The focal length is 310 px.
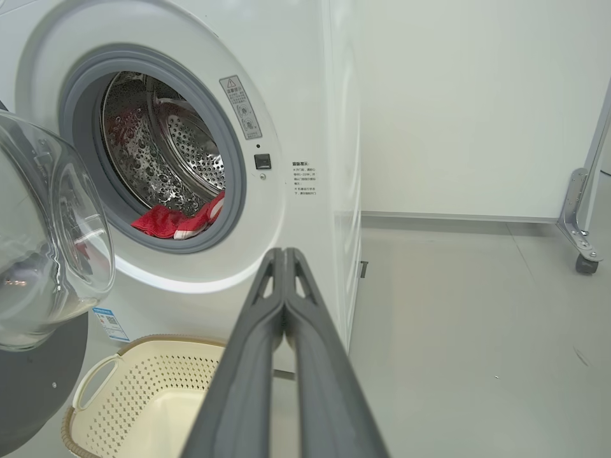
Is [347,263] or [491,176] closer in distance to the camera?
[347,263]

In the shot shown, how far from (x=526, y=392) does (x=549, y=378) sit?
2.28 inches

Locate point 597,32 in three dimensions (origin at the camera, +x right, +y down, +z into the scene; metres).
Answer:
(0.607, -0.408, 0.678)

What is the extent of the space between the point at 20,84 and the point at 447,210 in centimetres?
102.4

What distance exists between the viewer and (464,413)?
55.2 centimetres

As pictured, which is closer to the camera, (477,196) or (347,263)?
(347,263)

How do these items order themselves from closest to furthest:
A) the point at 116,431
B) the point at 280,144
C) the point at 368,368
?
1. the point at 280,144
2. the point at 116,431
3. the point at 368,368

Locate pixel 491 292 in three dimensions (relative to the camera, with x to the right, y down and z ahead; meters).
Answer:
(0.441, 0.151, 0.798)

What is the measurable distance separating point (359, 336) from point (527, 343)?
0.326m

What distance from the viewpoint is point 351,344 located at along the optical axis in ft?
2.248

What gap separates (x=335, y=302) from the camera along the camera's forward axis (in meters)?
0.478

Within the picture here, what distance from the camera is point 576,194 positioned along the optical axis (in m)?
0.868

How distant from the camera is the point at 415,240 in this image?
3.342 ft

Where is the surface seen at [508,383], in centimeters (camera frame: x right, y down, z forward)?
(36.2, 27.6, 59.4)

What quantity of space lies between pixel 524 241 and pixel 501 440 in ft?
2.057

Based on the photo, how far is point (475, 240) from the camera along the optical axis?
98.7cm

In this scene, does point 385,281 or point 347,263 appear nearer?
point 347,263

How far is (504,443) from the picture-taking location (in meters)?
0.507

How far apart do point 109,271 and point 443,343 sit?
0.638 metres

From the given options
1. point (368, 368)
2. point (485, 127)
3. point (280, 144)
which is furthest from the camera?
point (485, 127)

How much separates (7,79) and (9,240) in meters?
0.335

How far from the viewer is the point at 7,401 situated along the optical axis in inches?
9.31

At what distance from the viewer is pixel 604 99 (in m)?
0.743
